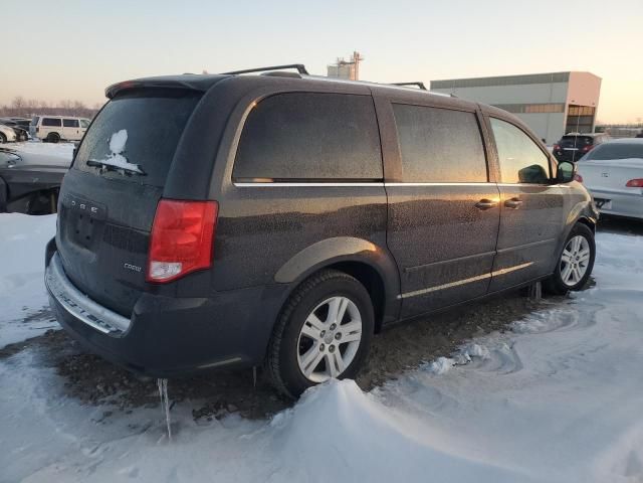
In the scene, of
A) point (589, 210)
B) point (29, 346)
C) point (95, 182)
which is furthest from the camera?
point (589, 210)

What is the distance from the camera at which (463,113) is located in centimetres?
370

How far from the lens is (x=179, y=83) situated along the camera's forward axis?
265 centimetres

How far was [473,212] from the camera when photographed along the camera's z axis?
358 cm

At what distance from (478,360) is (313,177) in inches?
70.2

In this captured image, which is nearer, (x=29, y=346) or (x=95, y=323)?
(x=95, y=323)

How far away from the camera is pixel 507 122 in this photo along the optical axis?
4090 mm

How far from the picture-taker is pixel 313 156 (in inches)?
107

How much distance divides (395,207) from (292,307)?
0.89 meters

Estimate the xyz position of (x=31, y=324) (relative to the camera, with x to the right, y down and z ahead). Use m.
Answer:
(-2.19, 0.63, 3.88)

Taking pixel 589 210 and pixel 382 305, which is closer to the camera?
pixel 382 305

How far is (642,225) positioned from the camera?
9.00m

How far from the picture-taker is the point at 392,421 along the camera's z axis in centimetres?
253

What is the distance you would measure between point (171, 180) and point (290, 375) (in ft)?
3.90

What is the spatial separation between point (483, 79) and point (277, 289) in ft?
223

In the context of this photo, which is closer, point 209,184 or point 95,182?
point 209,184

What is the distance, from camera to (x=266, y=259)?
251 cm

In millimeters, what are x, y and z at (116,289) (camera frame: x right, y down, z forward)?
(-1001, 233, 2504)

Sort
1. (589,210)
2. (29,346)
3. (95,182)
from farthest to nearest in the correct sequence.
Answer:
(589,210) > (29,346) > (95,182)

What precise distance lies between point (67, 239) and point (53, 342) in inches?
40.4

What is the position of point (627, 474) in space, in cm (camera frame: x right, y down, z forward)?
(128, 97, 215)

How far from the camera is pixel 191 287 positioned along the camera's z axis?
232 centimetres

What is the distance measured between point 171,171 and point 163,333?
74 centimetres
